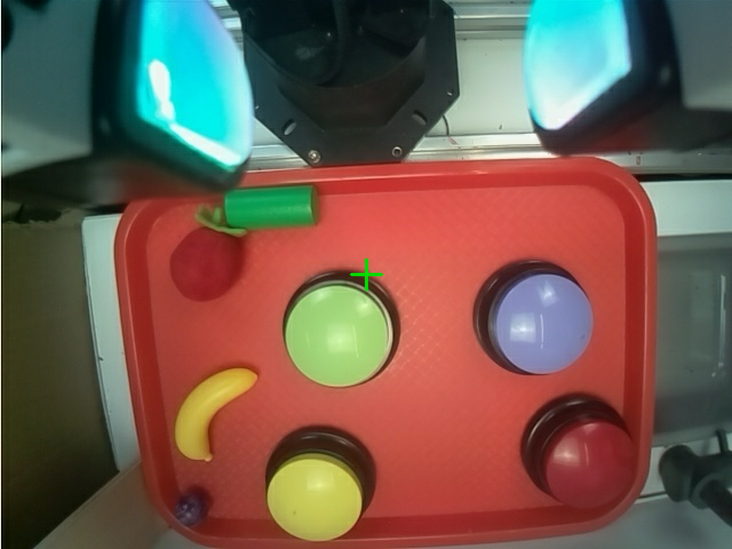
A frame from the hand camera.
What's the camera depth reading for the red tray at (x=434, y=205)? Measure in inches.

around 11.3 in

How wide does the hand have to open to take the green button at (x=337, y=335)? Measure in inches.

around 2.9 in

